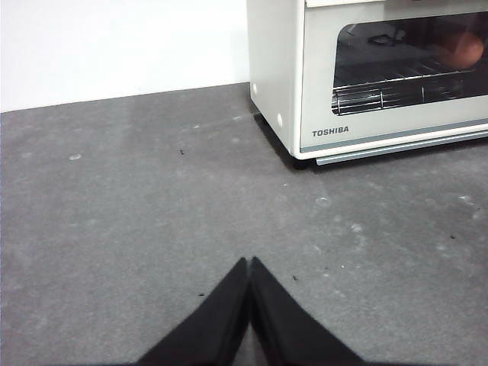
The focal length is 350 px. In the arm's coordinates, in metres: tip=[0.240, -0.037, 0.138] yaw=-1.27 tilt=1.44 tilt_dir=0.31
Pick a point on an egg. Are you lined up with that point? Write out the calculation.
Egg: pixel (463, 51)
Spot straight below the gripper: below the picture
Gap right in the picture ≈ 0.222 m
Gap up in the picture ≈ 0.287 m
Picture right, in the arm's axes = (cos(yaw), sin(yaw)) = (cos(-1.27), sin(-1.27)) = (0.296, -0.955)
Picture up, in the arm's axes = (-sin(yaw), cos(yaw)) = (0.955, 0.296)
Move = gap right · picture right + gap up · picture up = 0.222 · (0.296, -0.955) + 0.287 · (0.955, 0.296) = (0.340, -0.127) m
Target = tip + move = (0.240, -0.037) + (0.340, -0.127) = (0.580, -0.164) m
Distance to move = √(0.340² + (-0.127)²) = 0.363 m
Lined up (within 0.02 m)? 0.363 ≥ 0.02, so no
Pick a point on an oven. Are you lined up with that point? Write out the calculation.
Oven: pixel (278, 76)
Spot straight below the gripper: below the picture
Gap right in the picture ≈ 0.032 m
Gap up in the picture ≈ 0.295 m
Picture right, in the arm's axes = (cos(yaw), sin(yaw)) = (cos(-1.27), sin(-1.27)) = (0.296, -0.955)
Picture up, in the arm's axes = (-sin(yaw), cos(yaw)) = (0.955, 0.296)
Move = gap right · picture right + gap up · picture up = 0.032 · (0.296, -0.955) + 0.295 · (0.955, 0.296) = (0.291, 0.057) m
Target = tip + move = (0.240, -0.037) + (0.291, 0.057) = (0.531, 0.020) m
Distance to move = √(0.291² + 0.057²) = 0.297 m
Lined up (within 0.02 m)? 0.297 ≥ 0.02, so no
